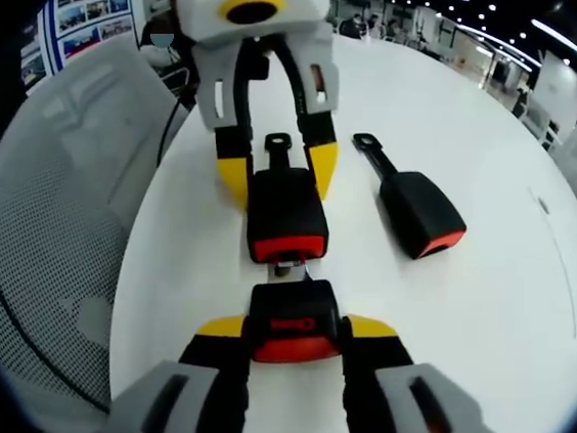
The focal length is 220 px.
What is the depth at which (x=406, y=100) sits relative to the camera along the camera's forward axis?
0.319m

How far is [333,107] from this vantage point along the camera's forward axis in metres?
0.129

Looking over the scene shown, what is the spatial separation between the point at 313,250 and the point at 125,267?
0.155 m

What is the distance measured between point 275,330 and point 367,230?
102mm

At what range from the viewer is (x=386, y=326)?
8.3 centimetres

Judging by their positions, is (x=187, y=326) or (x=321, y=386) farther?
(x=187, y=326)

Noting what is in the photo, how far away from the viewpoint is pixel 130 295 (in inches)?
5.01

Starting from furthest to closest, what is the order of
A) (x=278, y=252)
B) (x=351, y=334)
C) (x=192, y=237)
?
(x=192, y=237) > (x=278, y=252) > (x=351, y=334)

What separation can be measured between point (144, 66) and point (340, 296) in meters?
0.372

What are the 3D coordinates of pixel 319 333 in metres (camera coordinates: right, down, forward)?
(0.016, 0.059, 0.097)

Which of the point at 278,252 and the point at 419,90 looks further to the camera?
the point at 419,90

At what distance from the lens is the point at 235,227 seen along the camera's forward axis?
16.3 centimetres

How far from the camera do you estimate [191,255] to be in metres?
0.149

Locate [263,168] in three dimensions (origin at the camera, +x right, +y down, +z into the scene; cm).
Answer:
(-2.4, -4.6, 20.1)

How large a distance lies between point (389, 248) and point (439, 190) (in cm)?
6.7

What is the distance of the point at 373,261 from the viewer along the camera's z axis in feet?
0.472

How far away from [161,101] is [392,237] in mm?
343

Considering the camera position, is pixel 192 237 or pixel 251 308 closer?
pixel 251 308

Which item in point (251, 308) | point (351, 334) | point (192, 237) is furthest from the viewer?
point (192, 237)

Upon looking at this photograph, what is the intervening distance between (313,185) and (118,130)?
0.251 meters

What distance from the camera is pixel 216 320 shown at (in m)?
0.091

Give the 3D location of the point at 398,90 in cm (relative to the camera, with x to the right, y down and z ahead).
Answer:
(22.5, -26.0, 34.9)

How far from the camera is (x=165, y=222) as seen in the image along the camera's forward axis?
6.57 inches
